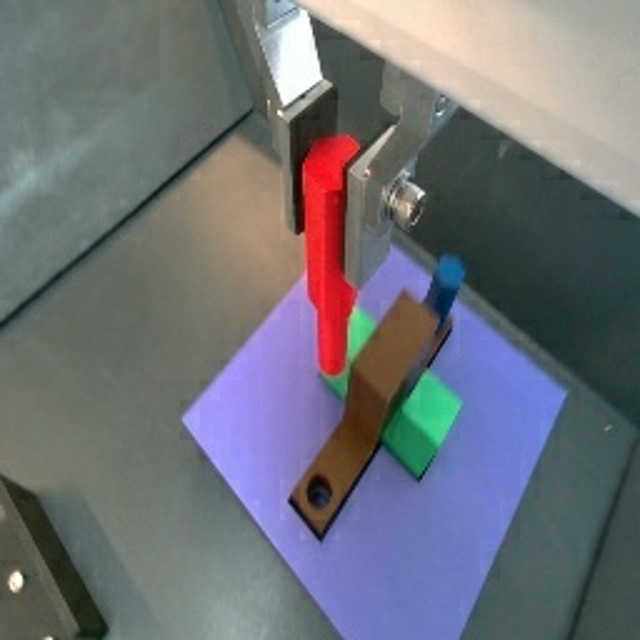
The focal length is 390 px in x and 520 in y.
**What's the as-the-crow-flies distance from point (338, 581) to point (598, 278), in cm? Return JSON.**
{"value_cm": 29.4}

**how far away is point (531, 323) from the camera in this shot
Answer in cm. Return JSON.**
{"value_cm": 40.5}

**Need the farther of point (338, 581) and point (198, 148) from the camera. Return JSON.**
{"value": "point (198, 148)"}

